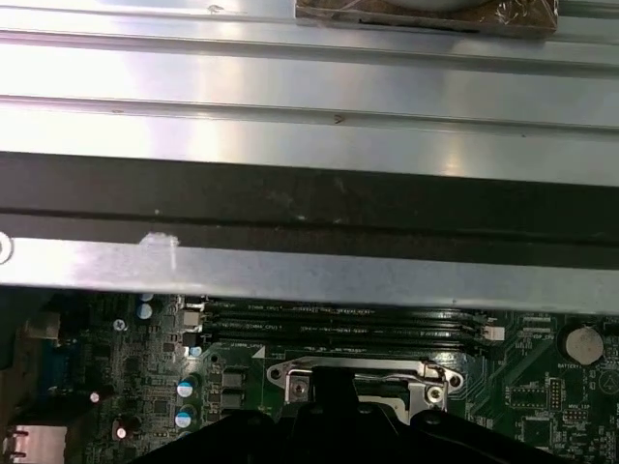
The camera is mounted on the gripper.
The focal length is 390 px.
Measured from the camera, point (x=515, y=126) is 0.236m away.
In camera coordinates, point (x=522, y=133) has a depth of 0.237m.
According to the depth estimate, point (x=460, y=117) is 0.235m from the camera.
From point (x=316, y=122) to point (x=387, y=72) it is 0.053m.
